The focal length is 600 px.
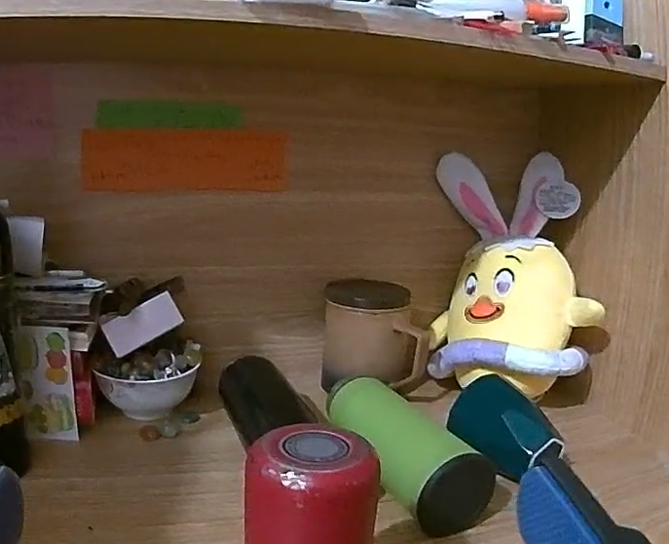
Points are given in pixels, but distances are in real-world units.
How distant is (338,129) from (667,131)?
34.6 centimetres

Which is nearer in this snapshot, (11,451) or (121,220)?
(11,451)

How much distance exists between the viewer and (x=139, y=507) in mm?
398

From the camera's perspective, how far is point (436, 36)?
416 mm

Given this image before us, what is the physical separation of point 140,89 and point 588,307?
0.49 meters

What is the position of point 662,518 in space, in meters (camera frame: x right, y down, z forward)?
(0.273, 0.194, 0.405)

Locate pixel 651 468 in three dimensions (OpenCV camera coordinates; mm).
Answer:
(305, 180, 488)

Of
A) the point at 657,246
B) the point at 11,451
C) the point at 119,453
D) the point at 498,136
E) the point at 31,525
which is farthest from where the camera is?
the point at 498,136

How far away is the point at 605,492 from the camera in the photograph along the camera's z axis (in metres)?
0.45

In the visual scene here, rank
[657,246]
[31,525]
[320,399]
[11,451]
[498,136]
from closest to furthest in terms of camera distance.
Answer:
[31,525], [11,451], [657,246], [320,399], [498,136]

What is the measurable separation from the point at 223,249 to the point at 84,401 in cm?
21.8

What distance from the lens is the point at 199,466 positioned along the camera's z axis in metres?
0.47

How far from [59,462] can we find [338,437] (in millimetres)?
302

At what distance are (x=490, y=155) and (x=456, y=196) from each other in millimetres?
78

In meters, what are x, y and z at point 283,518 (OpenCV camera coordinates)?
(-0.020, 0.102, 0.234)

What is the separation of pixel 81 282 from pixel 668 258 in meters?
0.54

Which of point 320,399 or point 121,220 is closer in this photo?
point 121,220

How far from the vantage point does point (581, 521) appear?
8.7 centimetres

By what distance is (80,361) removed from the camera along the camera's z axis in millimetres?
483

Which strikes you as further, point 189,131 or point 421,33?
point 189,131

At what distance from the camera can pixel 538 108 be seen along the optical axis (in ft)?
2.30

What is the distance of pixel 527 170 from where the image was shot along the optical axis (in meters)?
0.68

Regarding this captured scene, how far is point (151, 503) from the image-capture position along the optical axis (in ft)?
1.34
